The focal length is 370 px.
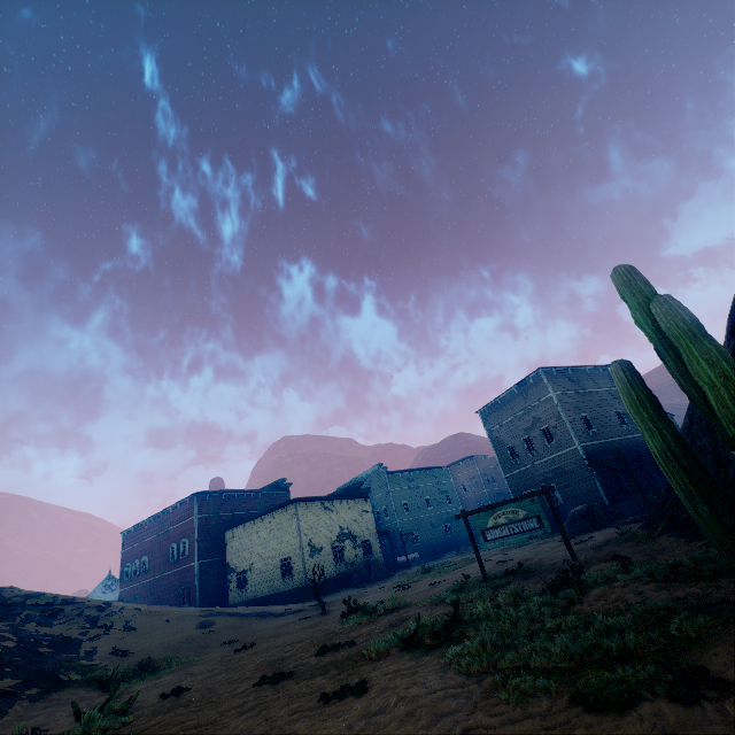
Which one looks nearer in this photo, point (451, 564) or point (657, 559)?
point (657, 559)

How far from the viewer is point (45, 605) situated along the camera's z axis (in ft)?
57.4

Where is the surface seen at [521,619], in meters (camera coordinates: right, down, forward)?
(2.64, 4.31, 6.29)

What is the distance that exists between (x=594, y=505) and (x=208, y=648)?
20.3 metres

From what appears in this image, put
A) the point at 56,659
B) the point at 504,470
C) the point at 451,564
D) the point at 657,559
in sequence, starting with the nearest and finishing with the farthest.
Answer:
the point at 657,559
the point at 56,659
the point at 451,564
the point at 504,470

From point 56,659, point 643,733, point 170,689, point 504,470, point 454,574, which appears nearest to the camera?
point 643,733

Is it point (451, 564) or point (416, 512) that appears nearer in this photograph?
point (451, 564)

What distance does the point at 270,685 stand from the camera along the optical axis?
21.8 feet

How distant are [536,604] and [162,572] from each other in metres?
41.2

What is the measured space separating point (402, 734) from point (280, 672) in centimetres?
475

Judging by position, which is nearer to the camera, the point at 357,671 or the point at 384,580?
the point at 357,671

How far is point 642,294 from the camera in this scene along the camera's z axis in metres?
4.70

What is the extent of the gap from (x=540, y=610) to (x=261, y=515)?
30.0m

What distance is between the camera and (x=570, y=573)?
7.24 metres

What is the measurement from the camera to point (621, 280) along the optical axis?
490 cm

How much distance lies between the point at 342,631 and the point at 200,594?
2913 centimetres

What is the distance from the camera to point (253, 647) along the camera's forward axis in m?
11.6

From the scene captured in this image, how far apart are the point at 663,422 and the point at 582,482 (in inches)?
976

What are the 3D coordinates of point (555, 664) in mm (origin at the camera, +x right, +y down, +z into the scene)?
(2102, 3323, 4113)

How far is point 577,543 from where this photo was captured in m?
15.4

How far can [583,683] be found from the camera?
344cm

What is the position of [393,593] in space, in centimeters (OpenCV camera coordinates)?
(86, 748, 1219)

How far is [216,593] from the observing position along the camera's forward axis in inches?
1316
